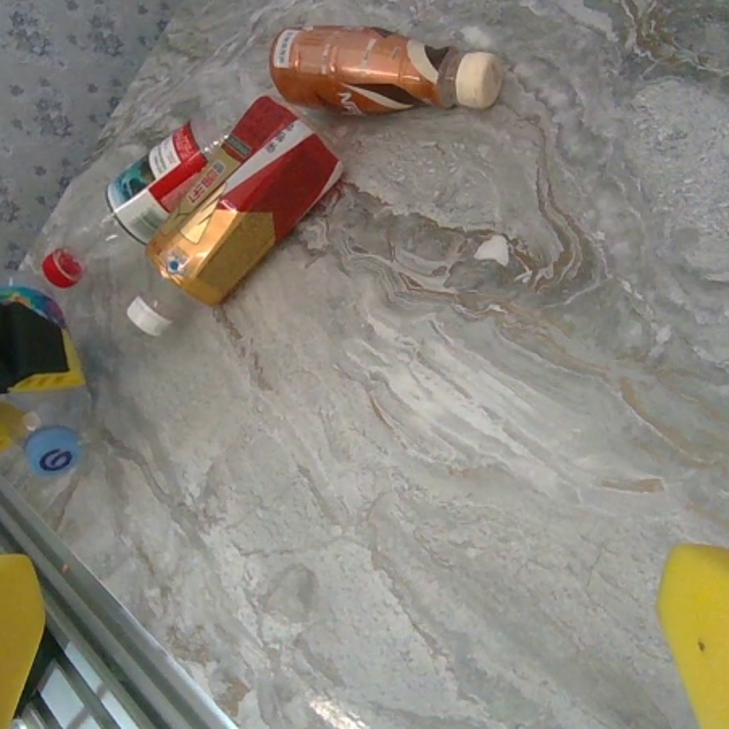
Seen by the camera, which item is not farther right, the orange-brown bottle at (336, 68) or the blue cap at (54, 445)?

the blue cap

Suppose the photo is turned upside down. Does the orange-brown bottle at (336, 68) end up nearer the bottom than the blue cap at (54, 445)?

yes

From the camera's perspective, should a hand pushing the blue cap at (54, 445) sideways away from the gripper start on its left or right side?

right

